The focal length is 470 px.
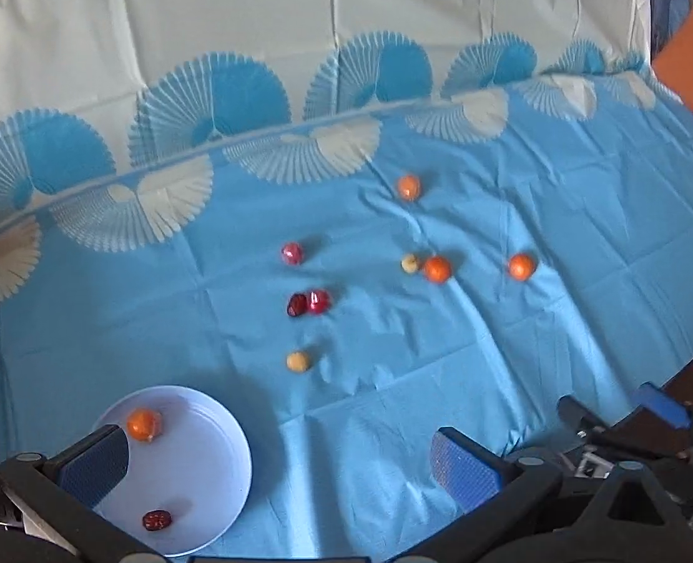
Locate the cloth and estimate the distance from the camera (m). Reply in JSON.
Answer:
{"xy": [546, 338], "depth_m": 0.598}

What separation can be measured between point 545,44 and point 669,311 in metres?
0.639

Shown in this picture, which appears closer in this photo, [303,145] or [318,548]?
[318,548]

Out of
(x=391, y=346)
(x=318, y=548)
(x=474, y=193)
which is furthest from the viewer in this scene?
(x=474, y=193)

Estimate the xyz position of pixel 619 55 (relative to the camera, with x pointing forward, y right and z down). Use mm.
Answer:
(1028, 785, -640)

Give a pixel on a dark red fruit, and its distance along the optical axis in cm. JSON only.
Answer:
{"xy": [156, 521], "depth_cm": 41.4}

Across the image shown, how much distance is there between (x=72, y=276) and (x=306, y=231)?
1.165ft

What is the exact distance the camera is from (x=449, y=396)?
1.789 ft

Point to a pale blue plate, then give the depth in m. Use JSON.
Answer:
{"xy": [208, 489], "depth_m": 0.455}

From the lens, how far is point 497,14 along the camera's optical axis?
80.6cm

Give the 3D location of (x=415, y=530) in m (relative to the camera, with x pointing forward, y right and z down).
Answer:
(0.456, 0.083, 0.269)

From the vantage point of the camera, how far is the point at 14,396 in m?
0.479

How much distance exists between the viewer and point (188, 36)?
59.4cm

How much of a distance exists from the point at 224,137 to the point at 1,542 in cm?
75.8

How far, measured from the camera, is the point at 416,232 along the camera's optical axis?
0.685 meters

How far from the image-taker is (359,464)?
489 mm

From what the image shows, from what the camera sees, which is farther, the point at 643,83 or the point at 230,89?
the point at 643,83

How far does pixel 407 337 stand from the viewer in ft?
1.931

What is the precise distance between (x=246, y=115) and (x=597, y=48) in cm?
92.9

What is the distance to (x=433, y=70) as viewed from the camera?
83.8cm
